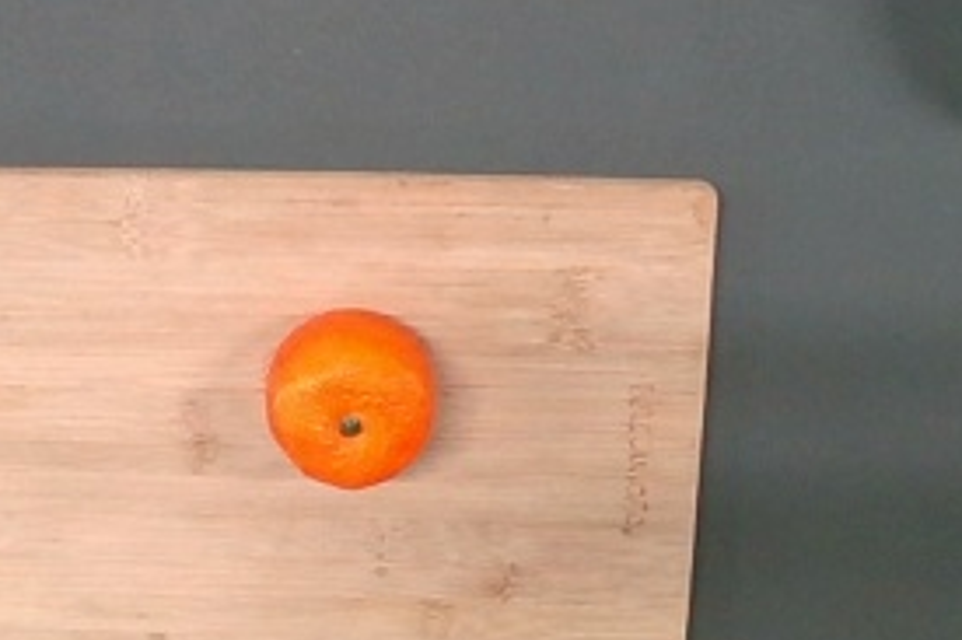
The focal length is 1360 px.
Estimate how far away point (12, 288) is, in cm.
56.8
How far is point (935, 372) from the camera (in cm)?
57.9
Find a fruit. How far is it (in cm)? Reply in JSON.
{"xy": [348, 375], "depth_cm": 51.4}
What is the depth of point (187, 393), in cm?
57.6
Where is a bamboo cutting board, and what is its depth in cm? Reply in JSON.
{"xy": [131, 547], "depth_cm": 59.3}
